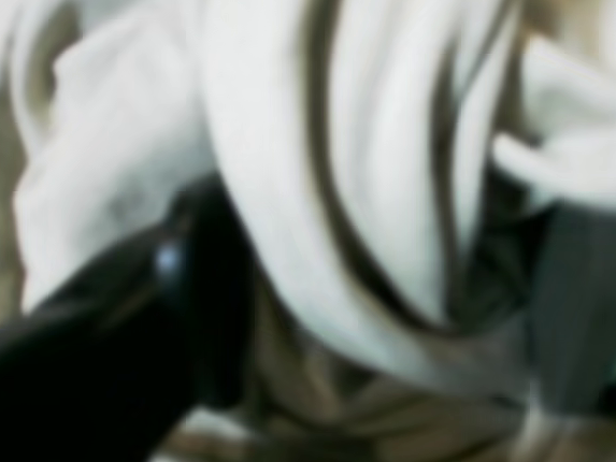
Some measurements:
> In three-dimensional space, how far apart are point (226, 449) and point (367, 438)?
2.5 cm
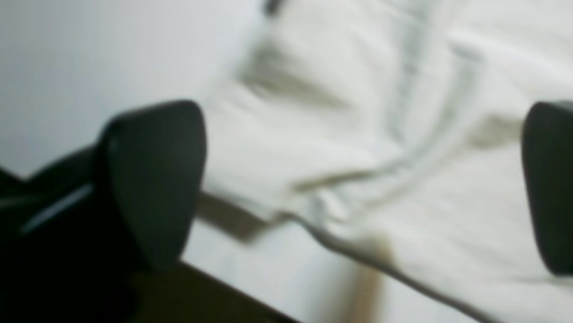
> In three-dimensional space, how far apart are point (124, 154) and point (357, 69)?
13.2 cm
